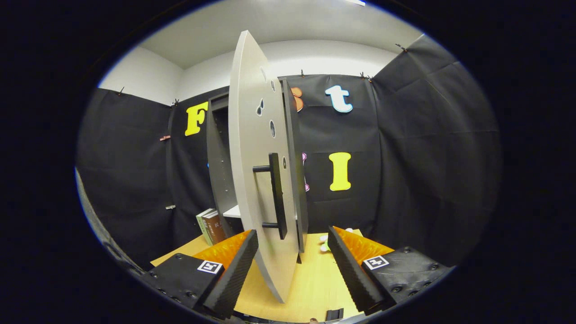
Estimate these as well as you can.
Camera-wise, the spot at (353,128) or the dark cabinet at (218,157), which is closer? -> the dark cabinet at (218,157)
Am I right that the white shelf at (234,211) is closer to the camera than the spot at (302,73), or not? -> yes
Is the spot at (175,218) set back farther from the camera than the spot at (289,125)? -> yes
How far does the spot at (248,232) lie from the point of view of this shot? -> 13.8 cm
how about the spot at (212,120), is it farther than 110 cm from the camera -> no
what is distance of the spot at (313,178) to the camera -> 97.1 cm
